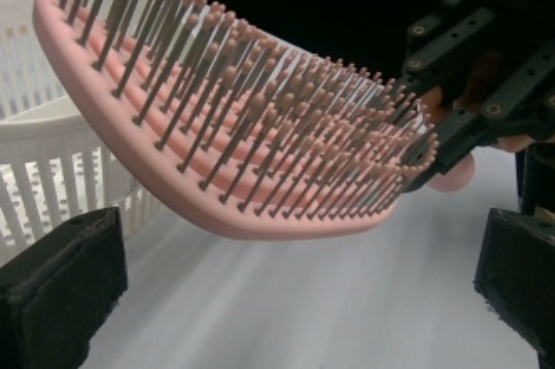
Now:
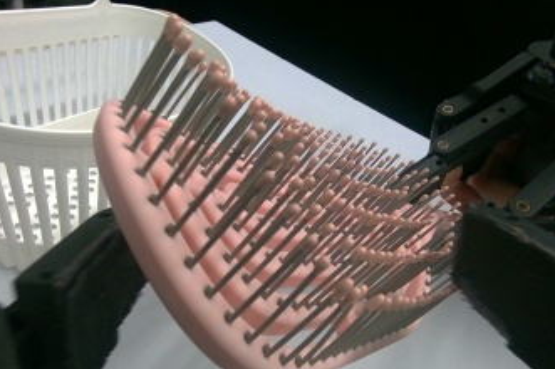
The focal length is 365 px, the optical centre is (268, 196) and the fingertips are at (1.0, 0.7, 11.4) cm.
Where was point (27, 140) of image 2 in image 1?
[3, 135]
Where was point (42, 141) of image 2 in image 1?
[20, 134]
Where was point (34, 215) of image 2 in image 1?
[23, 215]
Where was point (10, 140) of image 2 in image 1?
out of view
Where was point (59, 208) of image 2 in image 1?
[48, 204]
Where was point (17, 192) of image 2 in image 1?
[1, 194]
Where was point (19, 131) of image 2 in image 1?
out of view
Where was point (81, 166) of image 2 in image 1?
[65, 154]
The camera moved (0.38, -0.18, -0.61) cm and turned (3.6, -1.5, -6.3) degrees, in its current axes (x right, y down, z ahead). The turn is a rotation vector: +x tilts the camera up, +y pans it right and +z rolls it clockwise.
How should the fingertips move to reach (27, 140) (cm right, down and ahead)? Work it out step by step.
In image 1: (3, 135)
Lens distortion: small
Corrected for the turn = (3, 135) rotated by (-3.6, 1.5, 6.3) degrees = (27, 132)
Disparity in y = 132 - 140 = -8 px, too small to triangulate
Estimated depth ≈ 12.8 cm
Right of the camera = (x - centre x) · depth / focal length = (27 - 268) · 12.8 / 365 = -8.5 cm
Down from the camera = (y - centre y) · depth / focal length = (140 - 196) · 12.8 / 365 = -2.0 cm
From the fingertips = (right, down, depth) - fingertips = (-8.5, -2.0, 12.8) - (1.0, 0.7, 11.4) = (-9.5, -2.7, 1.4) cm
Is that point where the fingertips would close? no
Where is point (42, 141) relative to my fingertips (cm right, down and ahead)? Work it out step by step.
In image 1: (20, 134)
Lens distortion: small
Corrected for the turn = (20, 134) rotated by (-3.6, 1.5, 6.3) degrees = (43, 133)
Disparity in y = 133 - 141 = -8 px, too small to triangulate
Estimated depth ≈ 13.0 cm
Right of the camera = (x - centre x) · depth / focal length = (42 - 268) · 13.0 / 365 = -8.0 cm
Down from the camera = (y - centre y) · depth / focal length = (141 - 196) · 13.0 / 365 = -2.0 cm
From the fingertips = (right, down, depth) - fingertips = (-8.0, -2.0, 13.0) - (1.0, 0.7, 11.4) = (-9.0, -2.7, 1.6) cm
Is that point where the fingertips would close? no
